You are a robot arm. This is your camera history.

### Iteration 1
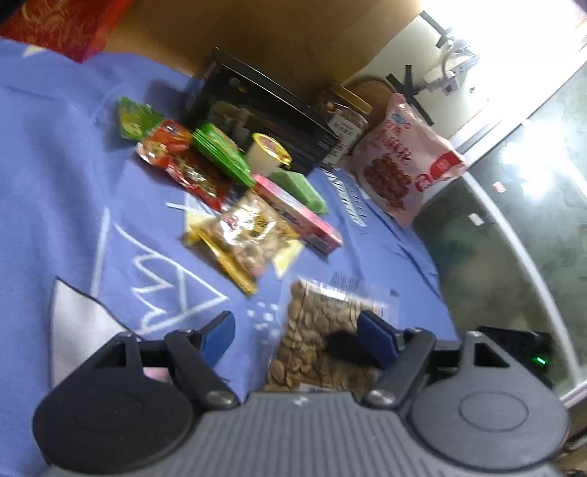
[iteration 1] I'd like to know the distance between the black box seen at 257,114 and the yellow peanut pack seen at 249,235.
About 16.8 cm
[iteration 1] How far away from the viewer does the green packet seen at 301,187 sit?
About 32.5 cm

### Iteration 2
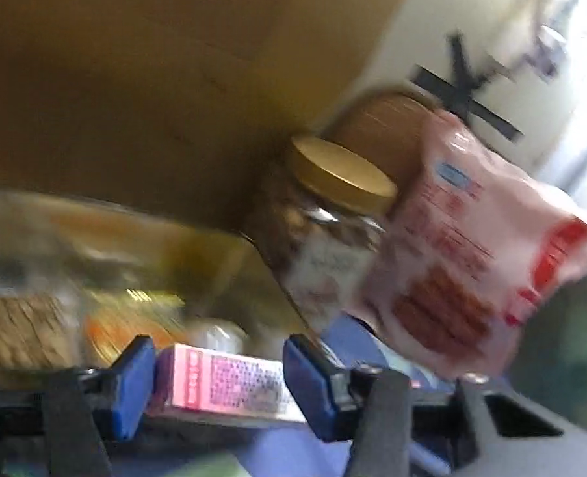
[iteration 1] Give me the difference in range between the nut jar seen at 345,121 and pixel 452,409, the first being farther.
About 39.8 cm

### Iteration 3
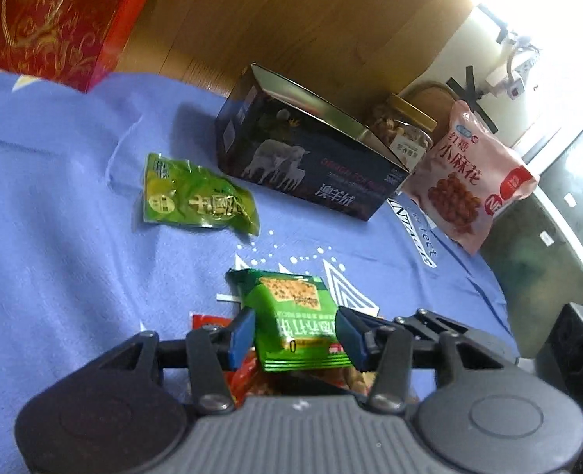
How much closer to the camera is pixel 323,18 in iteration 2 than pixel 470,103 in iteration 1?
26.4 cm
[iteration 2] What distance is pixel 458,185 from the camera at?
About 44.7 cm

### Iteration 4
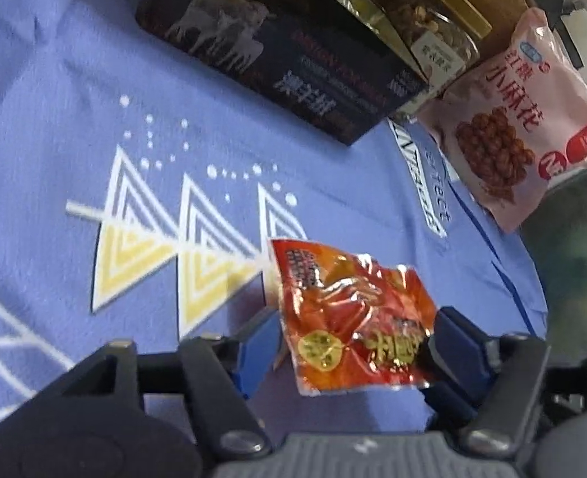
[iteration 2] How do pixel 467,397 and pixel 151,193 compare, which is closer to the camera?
Pixel 467,397

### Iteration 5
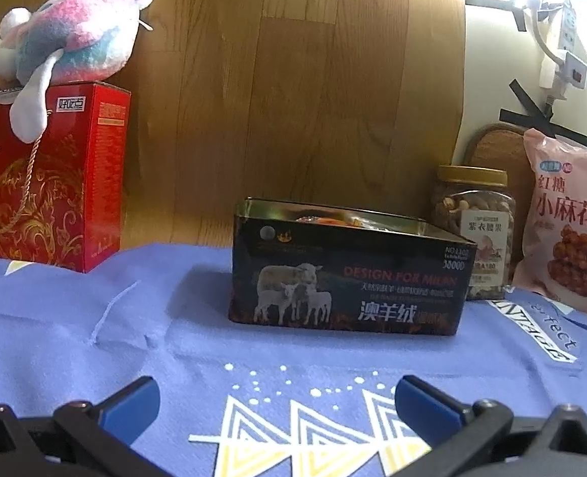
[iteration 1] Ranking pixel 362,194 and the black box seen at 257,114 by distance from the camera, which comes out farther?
Pixel 362,194

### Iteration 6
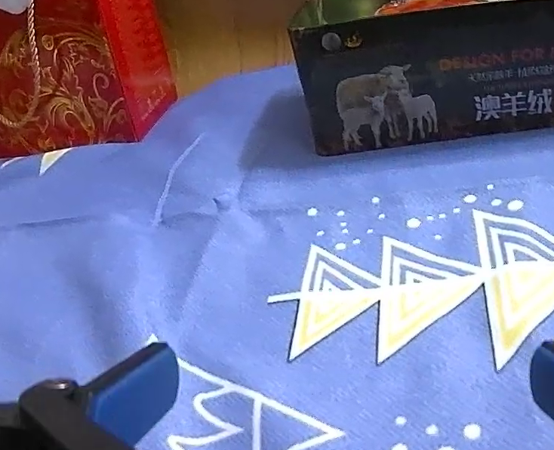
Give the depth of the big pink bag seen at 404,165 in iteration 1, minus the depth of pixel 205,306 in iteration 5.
23.9 cm
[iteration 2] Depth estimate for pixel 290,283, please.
About 37.4 cm
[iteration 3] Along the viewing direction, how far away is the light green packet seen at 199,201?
About 19.4 cm
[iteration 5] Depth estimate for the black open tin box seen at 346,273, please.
About 28.3 cm
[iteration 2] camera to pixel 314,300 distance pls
About 38.9 cm
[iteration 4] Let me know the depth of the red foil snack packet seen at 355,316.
About 16.1 cm
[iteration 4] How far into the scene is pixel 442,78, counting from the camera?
About 39.8 cm
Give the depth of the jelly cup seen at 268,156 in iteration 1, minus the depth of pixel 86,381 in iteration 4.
18.4 cm
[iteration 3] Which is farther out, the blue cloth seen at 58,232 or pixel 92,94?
Pixel 92,94
